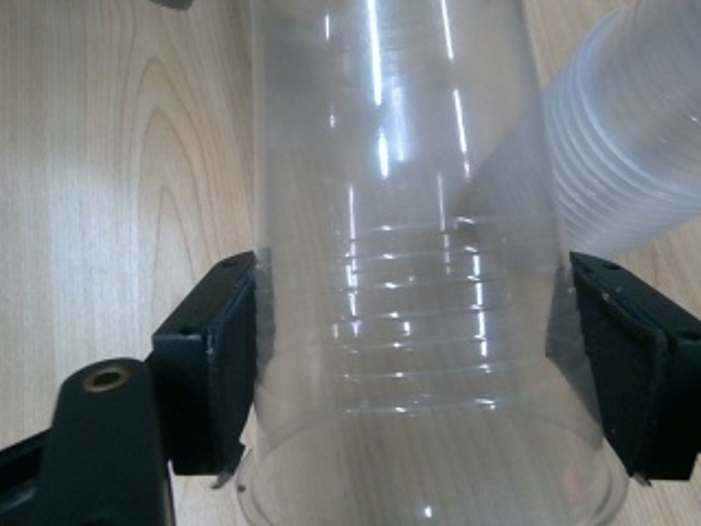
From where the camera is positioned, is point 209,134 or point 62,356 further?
point 209,134

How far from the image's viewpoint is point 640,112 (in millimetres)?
128

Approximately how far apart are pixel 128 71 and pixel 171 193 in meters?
0.066

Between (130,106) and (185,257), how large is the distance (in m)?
0.077

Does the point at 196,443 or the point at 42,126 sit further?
the point at 42,126

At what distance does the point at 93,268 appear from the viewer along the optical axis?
192mm

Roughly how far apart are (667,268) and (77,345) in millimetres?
267

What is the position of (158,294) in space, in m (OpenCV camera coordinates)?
(-0.076, 0.013, 0.192)

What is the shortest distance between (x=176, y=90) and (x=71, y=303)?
0.344 ft

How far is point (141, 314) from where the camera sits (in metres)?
0.189

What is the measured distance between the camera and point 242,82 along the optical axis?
227 millimetres

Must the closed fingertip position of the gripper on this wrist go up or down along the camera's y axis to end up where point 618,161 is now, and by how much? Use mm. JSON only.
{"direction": "up", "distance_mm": 38}

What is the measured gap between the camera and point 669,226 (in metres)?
0.158

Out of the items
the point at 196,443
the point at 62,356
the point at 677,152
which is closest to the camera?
the point at 196,443

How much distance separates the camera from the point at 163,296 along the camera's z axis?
7.54 inches

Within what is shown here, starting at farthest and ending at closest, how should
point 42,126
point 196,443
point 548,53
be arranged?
point 548,53
point 42,126
point 196,443

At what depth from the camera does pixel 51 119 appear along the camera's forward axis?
20.8cm

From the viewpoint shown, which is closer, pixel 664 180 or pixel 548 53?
pixel 664 180

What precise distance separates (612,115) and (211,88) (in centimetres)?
17.1

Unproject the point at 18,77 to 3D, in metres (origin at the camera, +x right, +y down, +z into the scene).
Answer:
(-0.145, -0.081, 0.211)

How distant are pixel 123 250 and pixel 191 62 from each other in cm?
9.7

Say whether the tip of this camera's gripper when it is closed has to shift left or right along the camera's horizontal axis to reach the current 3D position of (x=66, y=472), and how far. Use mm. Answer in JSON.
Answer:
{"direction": "left", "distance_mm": 43}

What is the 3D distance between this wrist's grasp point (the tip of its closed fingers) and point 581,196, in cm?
8.3

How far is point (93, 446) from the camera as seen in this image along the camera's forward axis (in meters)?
0.055

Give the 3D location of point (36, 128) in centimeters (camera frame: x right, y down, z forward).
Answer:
(-13.4, -5.8, 20.6)

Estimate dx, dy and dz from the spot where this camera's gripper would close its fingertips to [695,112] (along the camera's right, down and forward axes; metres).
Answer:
(0.075, -0.046, 0.004)

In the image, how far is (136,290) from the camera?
19.1cm
